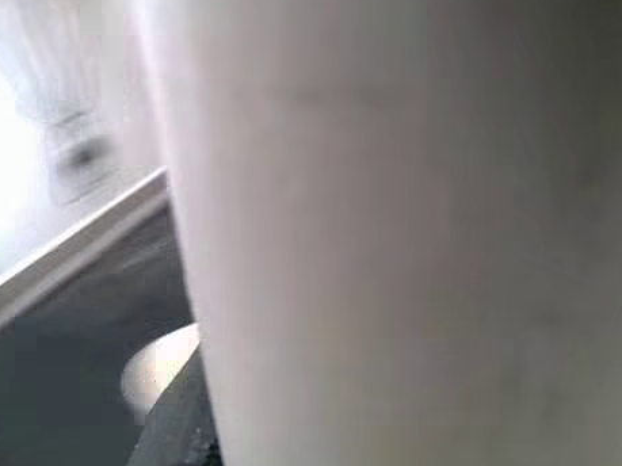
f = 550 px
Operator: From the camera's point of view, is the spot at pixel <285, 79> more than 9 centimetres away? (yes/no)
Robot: no
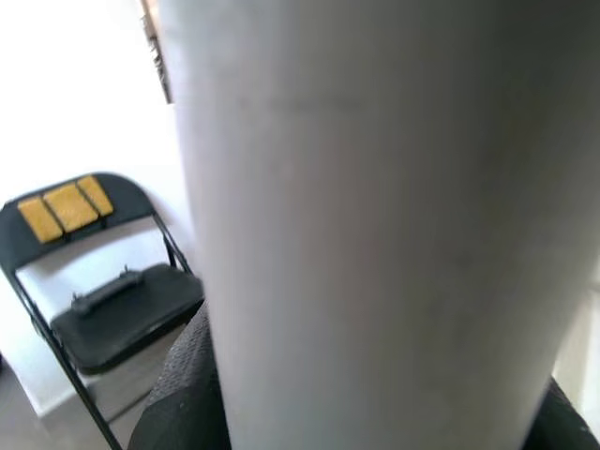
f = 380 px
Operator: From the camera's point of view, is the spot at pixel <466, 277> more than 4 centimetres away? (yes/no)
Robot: yes
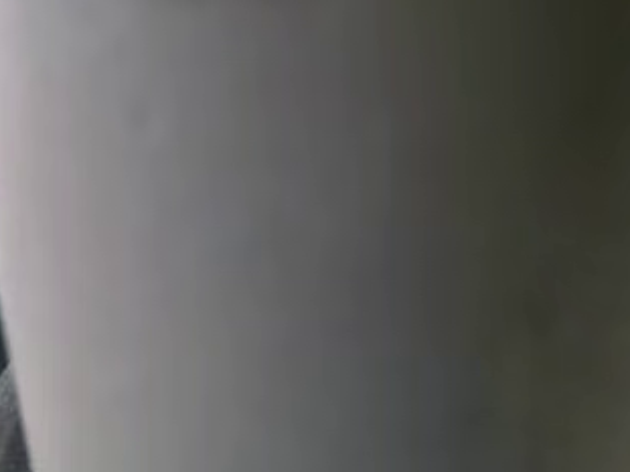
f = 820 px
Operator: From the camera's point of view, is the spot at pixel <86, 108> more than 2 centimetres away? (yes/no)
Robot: yes
